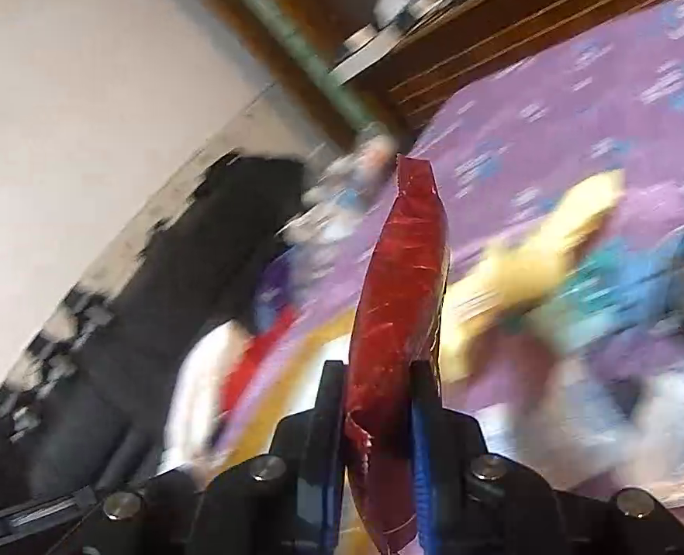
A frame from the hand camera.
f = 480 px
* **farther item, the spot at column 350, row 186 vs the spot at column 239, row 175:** spot at column 239, row 175
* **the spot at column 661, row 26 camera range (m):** 0.46
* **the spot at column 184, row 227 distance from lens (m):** 1.47
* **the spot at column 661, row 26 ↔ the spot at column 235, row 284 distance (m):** 1.25
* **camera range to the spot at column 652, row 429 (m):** 0.20
